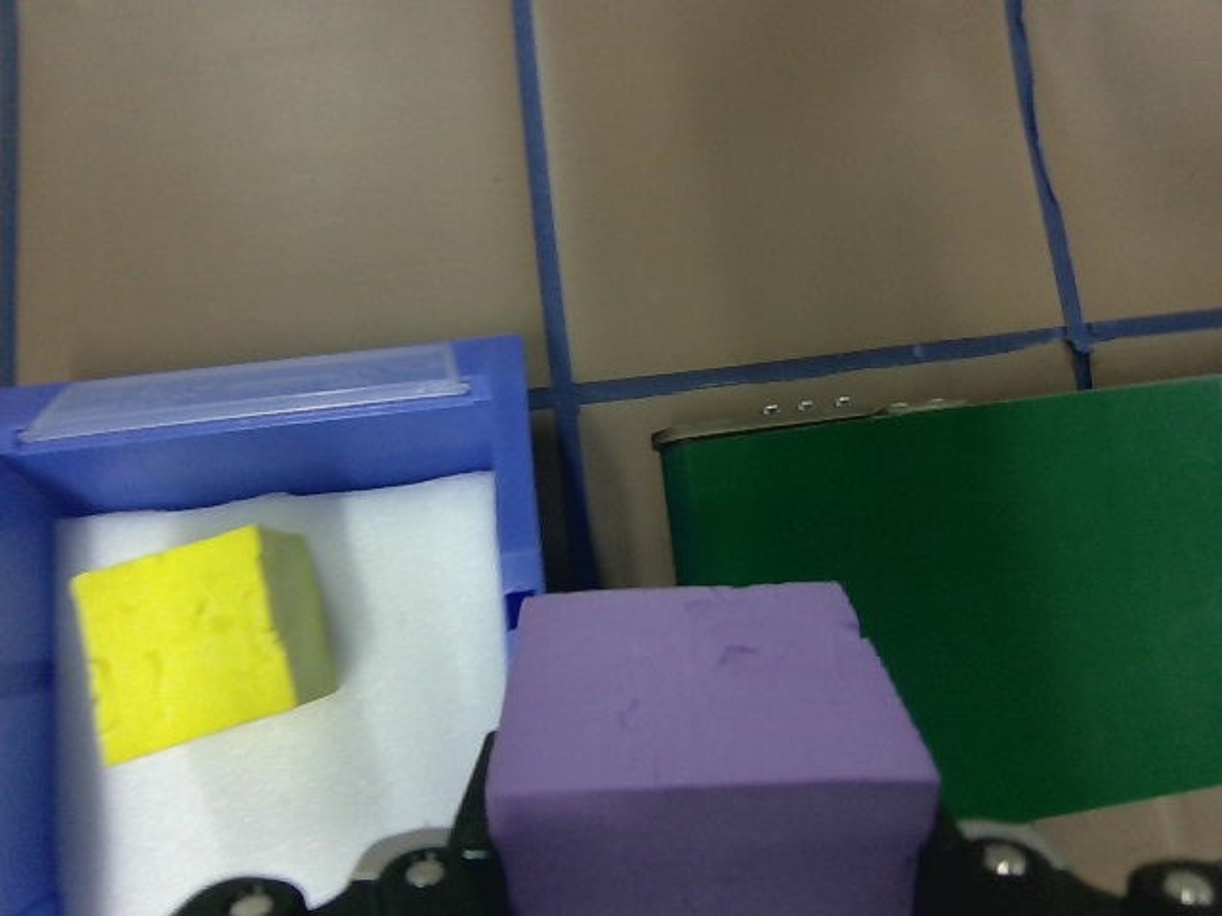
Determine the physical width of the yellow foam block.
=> 3.0 in
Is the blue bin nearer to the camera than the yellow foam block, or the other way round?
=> The yellow foam block
